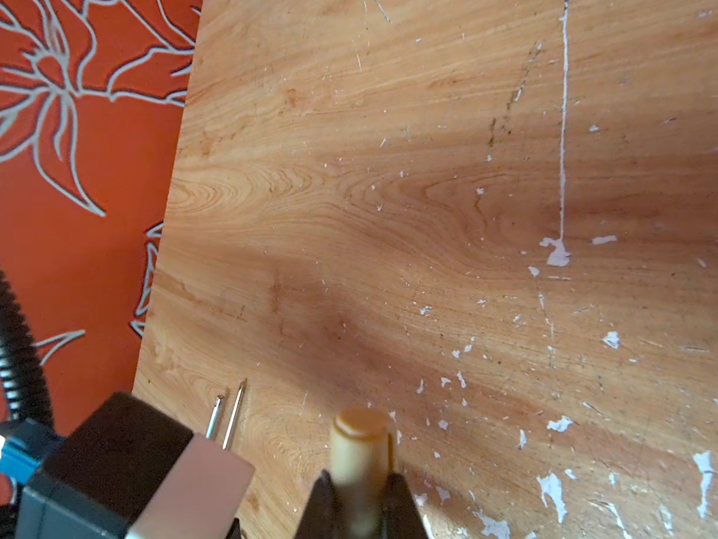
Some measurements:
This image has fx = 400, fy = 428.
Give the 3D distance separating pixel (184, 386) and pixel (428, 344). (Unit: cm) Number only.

35.2

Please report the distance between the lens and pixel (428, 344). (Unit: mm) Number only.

247

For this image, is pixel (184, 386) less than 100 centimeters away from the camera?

yes

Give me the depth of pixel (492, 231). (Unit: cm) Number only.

22.7

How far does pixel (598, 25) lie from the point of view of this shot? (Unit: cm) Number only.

20.1

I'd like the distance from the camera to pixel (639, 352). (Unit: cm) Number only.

17.2

